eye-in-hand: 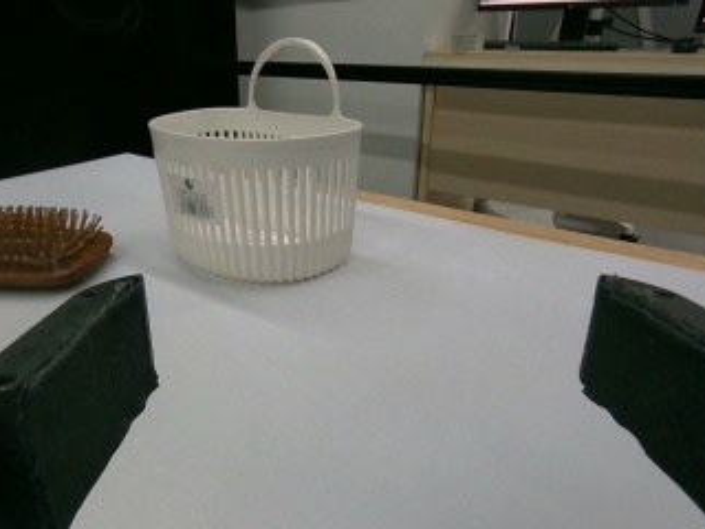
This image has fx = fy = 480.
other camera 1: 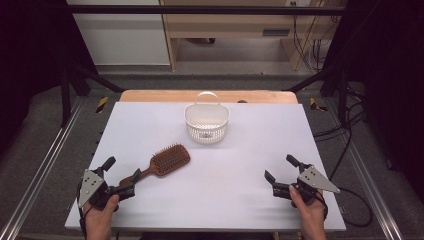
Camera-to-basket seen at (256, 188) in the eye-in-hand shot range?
11.7 inches or so.
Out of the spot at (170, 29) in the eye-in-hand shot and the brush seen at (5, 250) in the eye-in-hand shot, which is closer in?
It looks like the brush seen at (5, 250) in the eye-in-hand shot is nearer.
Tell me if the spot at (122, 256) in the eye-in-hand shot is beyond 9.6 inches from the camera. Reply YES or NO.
YES
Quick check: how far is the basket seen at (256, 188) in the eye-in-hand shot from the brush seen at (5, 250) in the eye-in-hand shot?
Close to 7.1 inches.
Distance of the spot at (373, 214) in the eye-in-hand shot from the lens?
Estimated at 18.6 inches.
